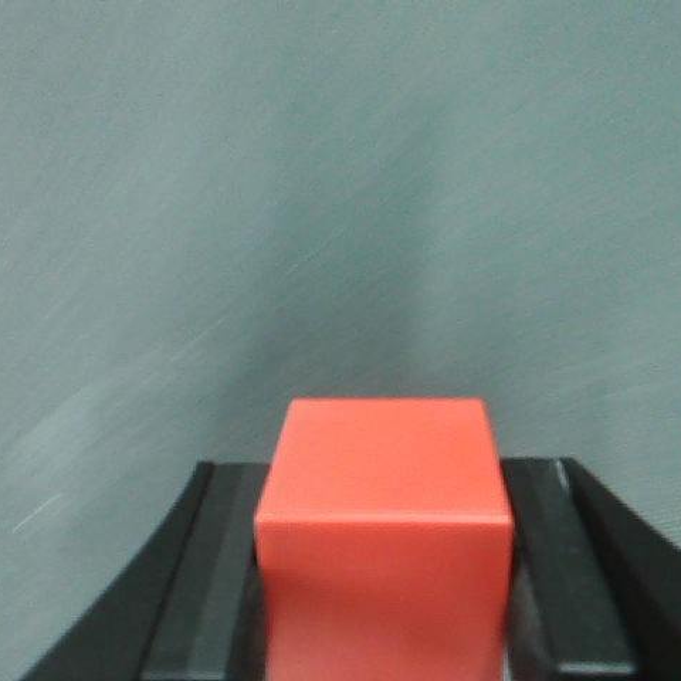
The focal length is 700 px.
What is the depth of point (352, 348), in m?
0.238
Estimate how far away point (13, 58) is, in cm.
26.3
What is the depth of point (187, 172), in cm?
25.2
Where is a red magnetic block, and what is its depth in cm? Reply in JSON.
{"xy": [385, 521], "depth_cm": 8.9}
